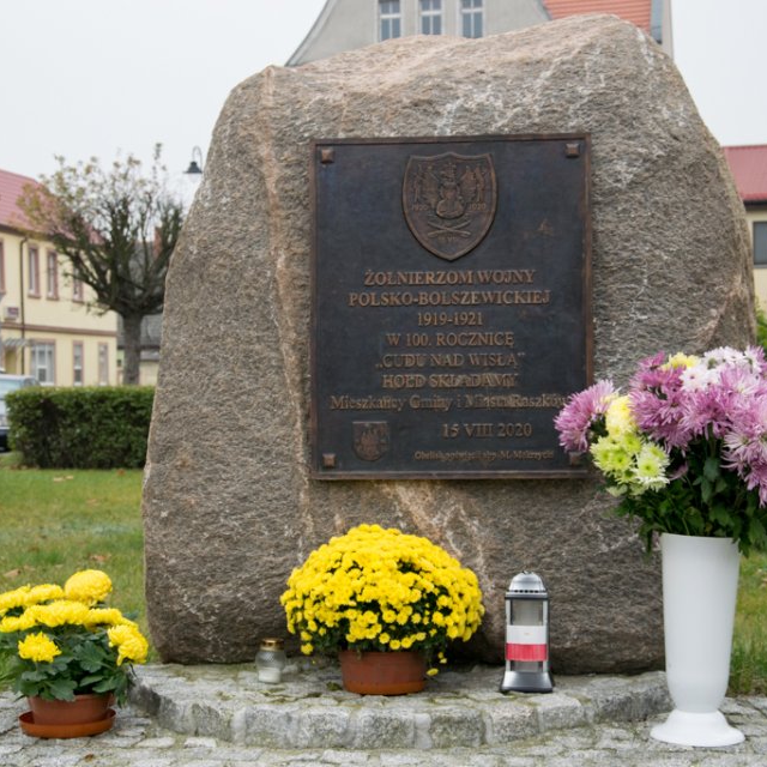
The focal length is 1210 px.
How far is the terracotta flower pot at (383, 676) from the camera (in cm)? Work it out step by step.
Edge pixels: (341, 673), (427, 674)
Real size ≈ 32.6 cm
Size in the image = √((427 − 341)² + (674 − 673)²) = 86 px
Distance = focal length × real size / size in the image = 1210 × 32.6 / 86 = 458.7 cm
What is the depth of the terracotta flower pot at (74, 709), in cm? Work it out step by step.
Edge pixels: (29, 711), (110, 707)
Real size ≈ 30.2 cm
Size in the image = √((110 − 29)² + (711 − 707)²) = 81 px
Distance = focal length × real size / size in the image = 1210 × 30.2 / 81 = 451.1 cm
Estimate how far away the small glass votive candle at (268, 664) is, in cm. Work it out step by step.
Edge pixels: (270, 638), (270, 684)
Real size ≈ 18.0 cm
Size in the image = 684 − 638 = 46 px
Distance = focal length × real size / size in the image = 1210 × 18.0 / 46 = 473.5 cm
